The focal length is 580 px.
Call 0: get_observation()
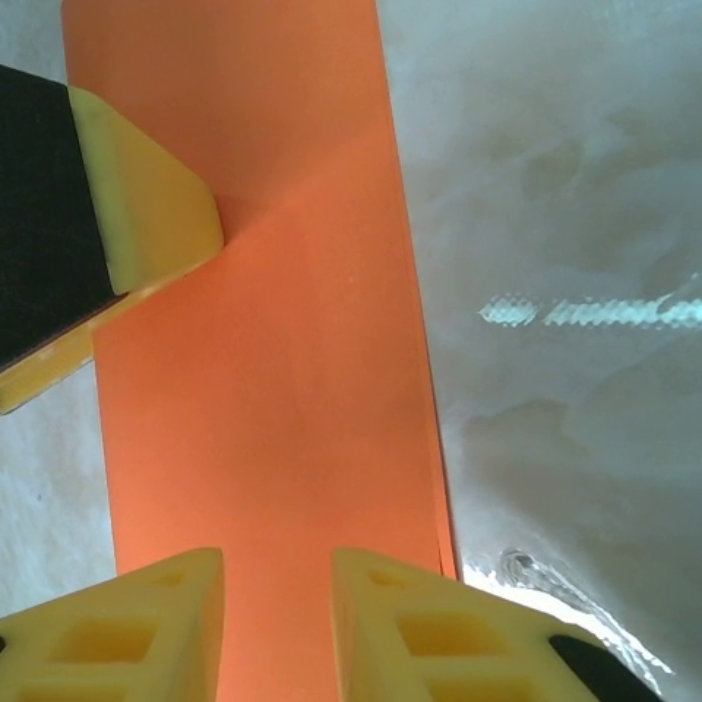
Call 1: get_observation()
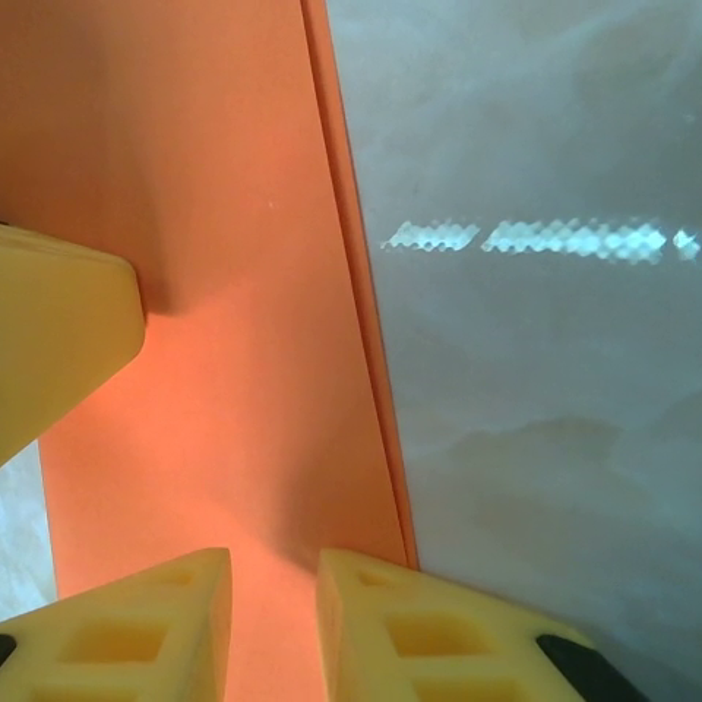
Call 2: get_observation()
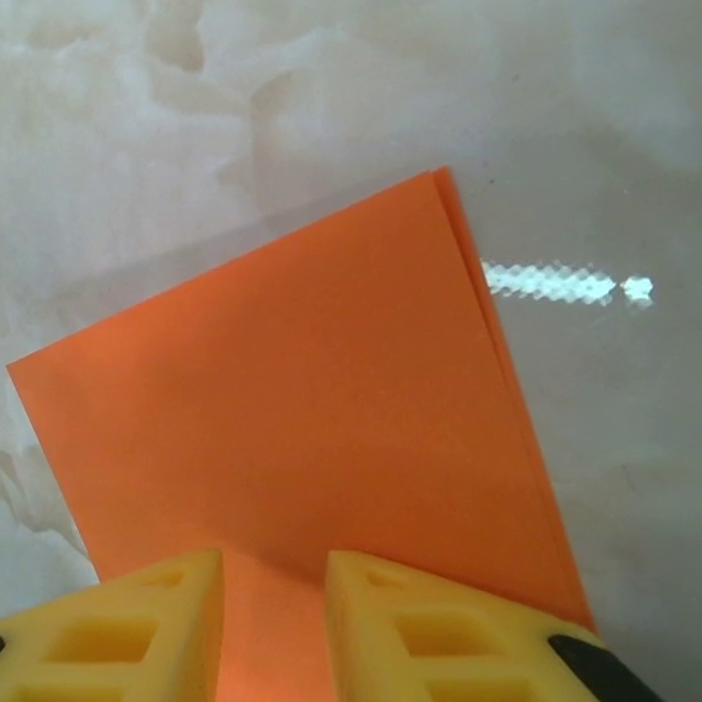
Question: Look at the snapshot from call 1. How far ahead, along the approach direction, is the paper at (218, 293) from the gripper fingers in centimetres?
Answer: 2.2 cm

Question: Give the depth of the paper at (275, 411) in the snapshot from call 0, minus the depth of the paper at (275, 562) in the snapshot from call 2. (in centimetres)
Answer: 4.3 cm

